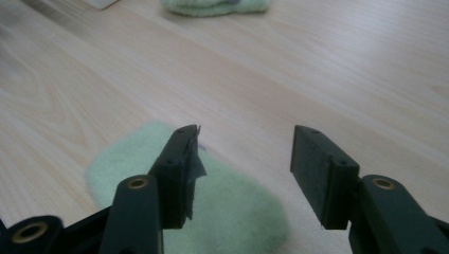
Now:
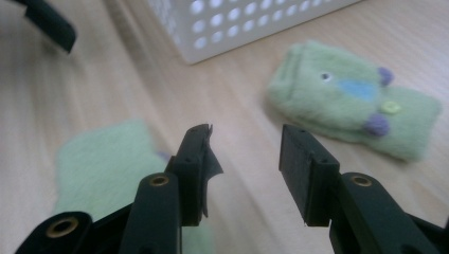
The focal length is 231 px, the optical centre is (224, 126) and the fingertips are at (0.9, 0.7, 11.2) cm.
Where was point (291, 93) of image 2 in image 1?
out of view
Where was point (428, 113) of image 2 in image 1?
out of view
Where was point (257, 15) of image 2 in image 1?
out of view
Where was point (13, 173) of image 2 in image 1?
out of view
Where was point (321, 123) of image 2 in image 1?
[200, 5]
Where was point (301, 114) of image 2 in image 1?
[183, 3]
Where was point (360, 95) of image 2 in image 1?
out of view
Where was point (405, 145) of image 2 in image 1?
[253, 4]
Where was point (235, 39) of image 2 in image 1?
out of view
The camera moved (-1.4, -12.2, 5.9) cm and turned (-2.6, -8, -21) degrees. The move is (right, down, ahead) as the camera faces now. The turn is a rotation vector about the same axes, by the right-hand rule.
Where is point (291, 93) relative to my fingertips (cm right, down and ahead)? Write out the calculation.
Same point in image 1: out of view, so can't triangulate
Estimated depth ~ 16.0 cm
Right of the camera = (x - centre x) * depth / focal length = (291 - 224) * 16.0 / 231 = 4.6 cm
Down from the camera = (y - centre y) * depth / focal length = (93 - 126) * 16.0 / 231 = -2.3 cm
Offset = (right, down, depth) - fingertips = (4.6, -2.3, 16.0) - (0.9, 0.7, 11.2) = (3.7, -3.0, 4.8) cm
Between the fingers? no
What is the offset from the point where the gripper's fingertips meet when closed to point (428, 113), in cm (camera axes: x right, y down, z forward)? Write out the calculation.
Same point in image 1: out of view, so can't triangulate
Estimated depth ~ 16.5 cm
Right of the camera ~ 14.8 cm
Down from the camera ~ -0.9 cm
Offset = (right, down, depth) - fingertips = (14.8, -0.9, 16.5) - (0.9, 0.7, 11.2) = (13.9, -1.6, 5.3) cm
Between the fingers? no
